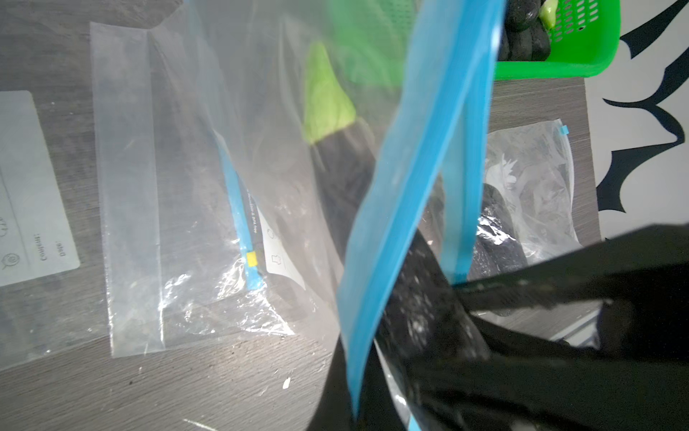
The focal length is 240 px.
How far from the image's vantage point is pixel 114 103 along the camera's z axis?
20.4 centimetres

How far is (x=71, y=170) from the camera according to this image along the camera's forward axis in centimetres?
19.6

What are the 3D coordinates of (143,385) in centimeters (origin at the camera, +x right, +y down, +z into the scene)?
(-18.7, 15.1, 21.7)

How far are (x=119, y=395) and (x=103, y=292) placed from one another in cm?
8.7

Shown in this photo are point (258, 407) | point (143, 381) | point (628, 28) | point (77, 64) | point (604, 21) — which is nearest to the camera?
point (77, 64)

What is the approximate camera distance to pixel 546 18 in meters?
0.316

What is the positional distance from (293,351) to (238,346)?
0.188 feet

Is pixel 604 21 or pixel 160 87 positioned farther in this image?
pixel 604 21

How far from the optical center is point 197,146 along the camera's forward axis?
22.5 cm

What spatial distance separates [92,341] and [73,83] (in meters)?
0.201

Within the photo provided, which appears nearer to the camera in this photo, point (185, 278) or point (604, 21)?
point (185, 278)

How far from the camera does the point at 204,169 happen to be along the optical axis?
227 mm

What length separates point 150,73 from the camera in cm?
21.2

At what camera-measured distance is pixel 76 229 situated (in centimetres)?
19.9

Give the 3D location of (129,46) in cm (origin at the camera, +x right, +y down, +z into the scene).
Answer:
(-19.1, -13.0, 20.7)

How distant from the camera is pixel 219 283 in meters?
0.235
